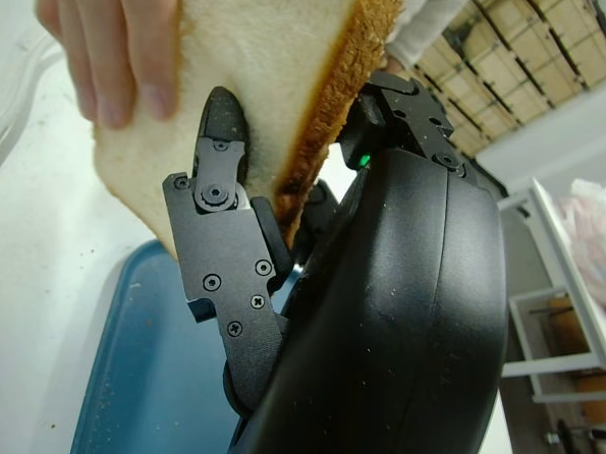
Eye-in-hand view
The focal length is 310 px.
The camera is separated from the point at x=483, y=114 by 2380 millimeters.
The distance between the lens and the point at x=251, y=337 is 66 millimeters.
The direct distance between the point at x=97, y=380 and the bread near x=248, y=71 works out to 175 millimeters.
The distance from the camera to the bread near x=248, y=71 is 96 millimeters.
